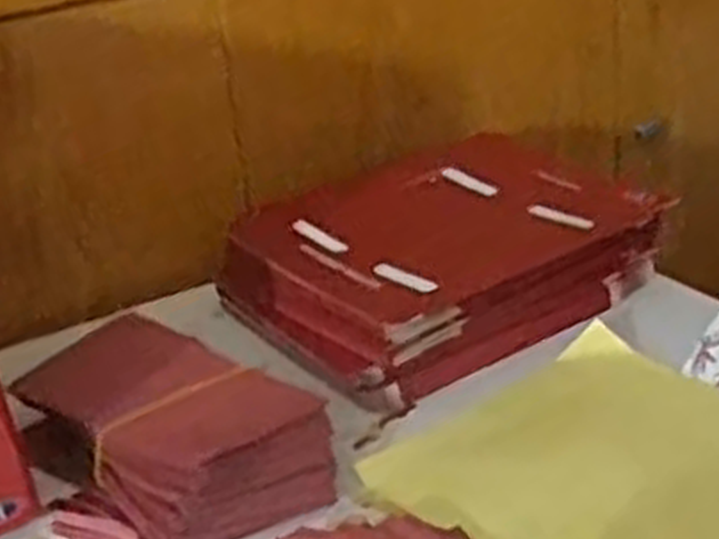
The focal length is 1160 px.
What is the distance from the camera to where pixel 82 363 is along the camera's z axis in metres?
0.713

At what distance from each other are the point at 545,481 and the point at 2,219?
0.420 m

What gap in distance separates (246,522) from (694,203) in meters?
1.081

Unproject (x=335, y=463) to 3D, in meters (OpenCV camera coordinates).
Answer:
(-0.014, 0.111, 0.656)

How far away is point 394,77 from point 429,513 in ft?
1.533

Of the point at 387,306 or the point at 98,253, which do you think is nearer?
the point at 387,306

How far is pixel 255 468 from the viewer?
1.991ft

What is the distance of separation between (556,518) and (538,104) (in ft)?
2.026

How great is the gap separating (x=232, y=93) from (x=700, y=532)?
497mm

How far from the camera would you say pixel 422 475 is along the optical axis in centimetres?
64.6

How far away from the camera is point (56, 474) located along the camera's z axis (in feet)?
2.211

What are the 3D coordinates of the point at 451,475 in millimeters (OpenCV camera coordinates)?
(52, 116, 644)

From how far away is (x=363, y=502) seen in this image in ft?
2.059

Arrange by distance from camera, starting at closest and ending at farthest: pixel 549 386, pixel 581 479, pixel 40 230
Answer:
pixel 581 479, pixel 549 386, pixel 40 230

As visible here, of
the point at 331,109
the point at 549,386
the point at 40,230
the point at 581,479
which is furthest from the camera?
the point at 331,109

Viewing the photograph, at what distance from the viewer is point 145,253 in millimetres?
896

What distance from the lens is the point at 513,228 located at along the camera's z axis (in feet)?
2.648

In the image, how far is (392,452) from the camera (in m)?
0.659

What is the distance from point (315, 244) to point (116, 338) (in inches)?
5.91

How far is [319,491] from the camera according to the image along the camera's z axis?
63.2cm

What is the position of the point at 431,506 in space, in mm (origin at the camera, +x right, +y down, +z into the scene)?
(40, 131, 631)

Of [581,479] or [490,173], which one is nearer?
[581,479]

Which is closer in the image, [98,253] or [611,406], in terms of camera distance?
[611,406]
